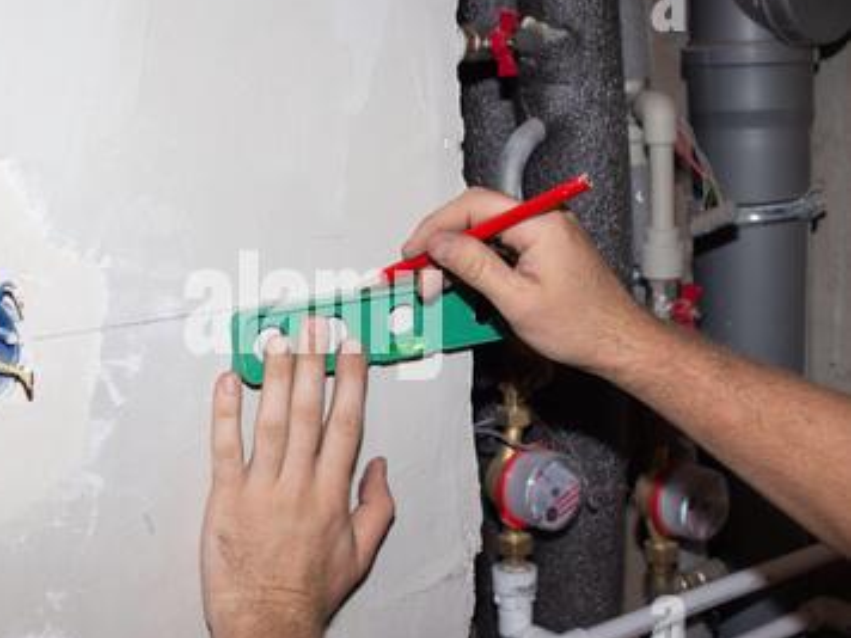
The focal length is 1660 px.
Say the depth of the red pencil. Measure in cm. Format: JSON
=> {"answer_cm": 98.0}
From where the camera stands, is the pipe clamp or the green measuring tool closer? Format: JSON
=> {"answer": "green measuring tool"}
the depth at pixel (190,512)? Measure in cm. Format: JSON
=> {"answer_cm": 98.2}
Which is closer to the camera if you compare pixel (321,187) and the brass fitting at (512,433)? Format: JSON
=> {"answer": "pixel (321,187)"}
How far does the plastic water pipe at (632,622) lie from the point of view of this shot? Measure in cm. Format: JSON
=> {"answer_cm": 119.8}
